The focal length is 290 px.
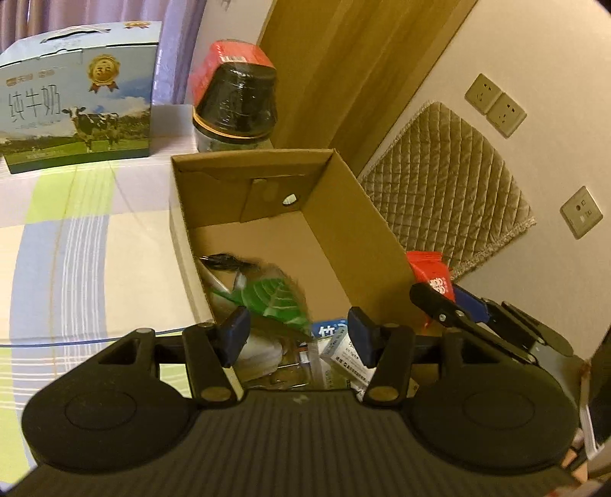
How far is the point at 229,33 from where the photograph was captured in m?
0.603

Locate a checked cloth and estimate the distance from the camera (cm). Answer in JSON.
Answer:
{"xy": [76, 237], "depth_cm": 29.3}

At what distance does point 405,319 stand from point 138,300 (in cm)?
31.7

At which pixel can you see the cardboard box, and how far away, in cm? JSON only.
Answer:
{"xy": [346, 214], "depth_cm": 37.3}

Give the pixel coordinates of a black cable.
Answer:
(225,262)

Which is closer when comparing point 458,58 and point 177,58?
point 458,58

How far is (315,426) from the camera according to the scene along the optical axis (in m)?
0.050

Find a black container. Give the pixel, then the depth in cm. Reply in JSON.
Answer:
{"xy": [235, 103], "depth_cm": 34.7}

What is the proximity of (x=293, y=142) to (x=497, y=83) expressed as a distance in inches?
22.90

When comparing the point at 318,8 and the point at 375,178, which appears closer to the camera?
the point at 318,8

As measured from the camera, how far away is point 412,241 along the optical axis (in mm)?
734

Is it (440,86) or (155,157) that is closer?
(155,157)

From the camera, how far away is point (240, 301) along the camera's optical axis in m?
0.284

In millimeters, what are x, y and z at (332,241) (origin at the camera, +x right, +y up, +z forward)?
(47, 2, 411)

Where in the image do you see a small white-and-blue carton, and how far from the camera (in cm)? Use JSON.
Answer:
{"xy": [338, 346], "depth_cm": 25.7}

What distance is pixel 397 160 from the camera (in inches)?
29.66

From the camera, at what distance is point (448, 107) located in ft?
2.123

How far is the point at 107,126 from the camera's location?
0.324m

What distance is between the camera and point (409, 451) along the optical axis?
4.1cm

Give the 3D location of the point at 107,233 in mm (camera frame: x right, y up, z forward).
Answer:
(-255, 12, 316)

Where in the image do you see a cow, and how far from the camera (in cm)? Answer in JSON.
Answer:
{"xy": [97, 125], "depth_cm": 31.2}

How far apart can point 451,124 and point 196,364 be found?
29.69 inches

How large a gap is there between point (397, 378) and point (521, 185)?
69.3cm
